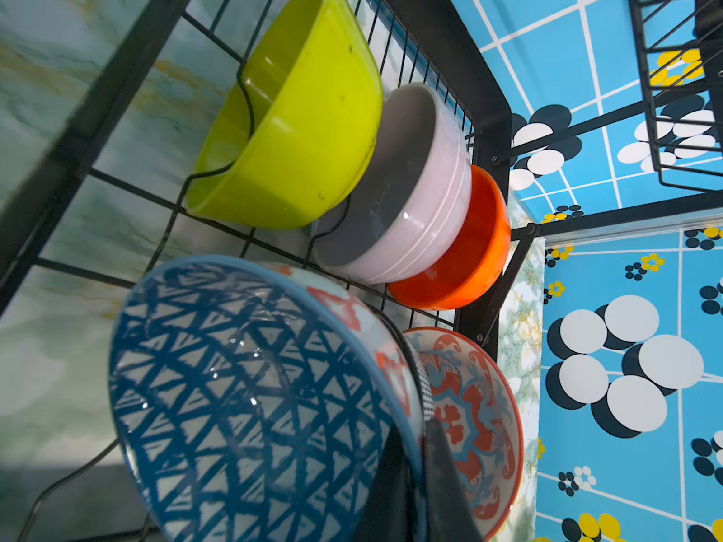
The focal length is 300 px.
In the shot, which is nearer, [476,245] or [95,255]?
[95,255]

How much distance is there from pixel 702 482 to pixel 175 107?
66.2 cm

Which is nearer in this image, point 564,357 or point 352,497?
point 352,497

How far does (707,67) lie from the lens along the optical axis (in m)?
0.19

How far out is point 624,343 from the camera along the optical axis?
1.484ft

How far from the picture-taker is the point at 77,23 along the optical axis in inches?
6.46

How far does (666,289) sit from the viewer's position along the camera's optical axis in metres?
0.43

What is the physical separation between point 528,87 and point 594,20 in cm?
8.8

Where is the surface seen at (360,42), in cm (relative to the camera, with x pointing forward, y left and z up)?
(12.2, 0.0, 8.7)

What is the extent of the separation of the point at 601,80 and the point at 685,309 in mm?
353

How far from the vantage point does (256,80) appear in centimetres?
18.8

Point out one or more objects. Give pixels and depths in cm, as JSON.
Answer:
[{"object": "blue geometric bowl", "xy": [253, 390], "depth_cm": 14.7}, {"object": "lime-green bowl", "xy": [300, 122], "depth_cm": 11.0}, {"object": "red-blue floral bowl", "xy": [468, 413], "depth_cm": 21.9}]

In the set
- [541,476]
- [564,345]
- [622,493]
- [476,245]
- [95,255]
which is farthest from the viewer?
[564,345]

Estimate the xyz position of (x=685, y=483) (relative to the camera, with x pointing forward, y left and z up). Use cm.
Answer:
(35.0, -42.9, -26.5)

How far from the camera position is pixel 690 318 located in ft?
1.30

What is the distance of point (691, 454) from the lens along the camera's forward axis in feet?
1.16

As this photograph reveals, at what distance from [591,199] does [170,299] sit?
614 mm

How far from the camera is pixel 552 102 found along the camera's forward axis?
1.194ft
